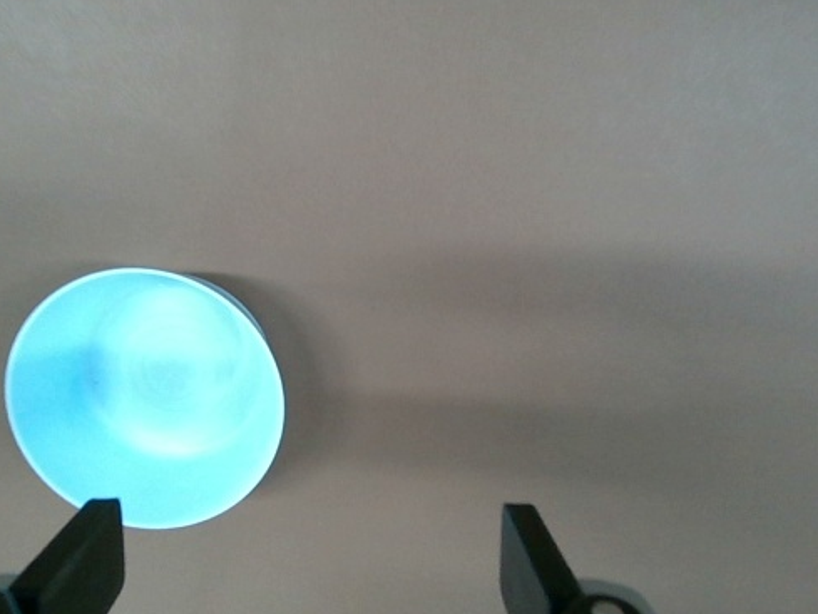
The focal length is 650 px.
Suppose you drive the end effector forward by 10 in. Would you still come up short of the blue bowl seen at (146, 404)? no
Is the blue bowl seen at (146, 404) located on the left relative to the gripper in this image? yes
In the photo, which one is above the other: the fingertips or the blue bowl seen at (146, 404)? the blue bowl seen at (146, 404)
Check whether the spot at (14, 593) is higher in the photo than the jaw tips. no
